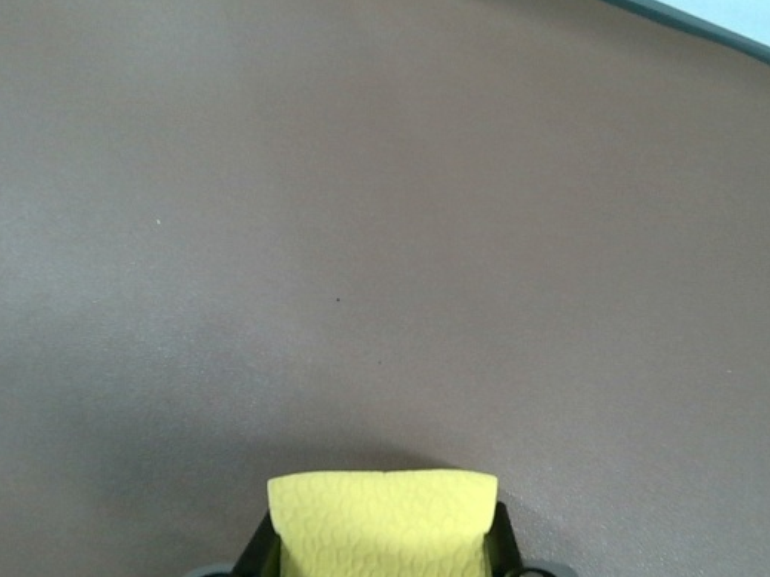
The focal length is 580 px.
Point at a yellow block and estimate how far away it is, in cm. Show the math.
Pixel: (385, 568)
Edges: (281, 571), (488, 571)
Size in the image = 488 − 281 = 207 px
True size ≈ 4.7 cm
Distance = focal length × true size ÷ size in the image = 580 × 4.7 ÷ 207 = 13.2 cm
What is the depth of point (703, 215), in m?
0.226
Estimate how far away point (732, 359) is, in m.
0.208
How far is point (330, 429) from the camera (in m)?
0.202
